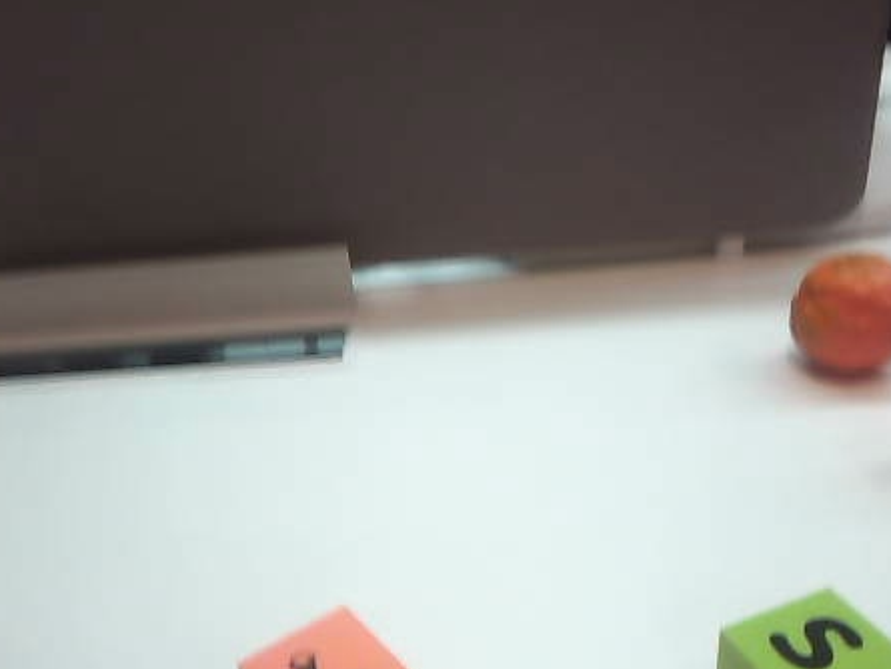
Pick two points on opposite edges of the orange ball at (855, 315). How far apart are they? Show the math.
True span ~ 7.4 cm
Edges: (855, 253), (855, 373)
Span in the image = 373 - 253 = 120 px
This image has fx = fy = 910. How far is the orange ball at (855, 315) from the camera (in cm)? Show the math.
Depth = focal length * true span / span in the image = 910 * 7.4 / 120 = 56.1 cm
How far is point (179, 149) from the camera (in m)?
0.732
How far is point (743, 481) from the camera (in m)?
0.506
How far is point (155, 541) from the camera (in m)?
0.519
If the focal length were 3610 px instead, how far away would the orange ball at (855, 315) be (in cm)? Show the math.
Depth = focal length * true span / span in the image = 3610 * 7.4 / 120 = 222.6 cm
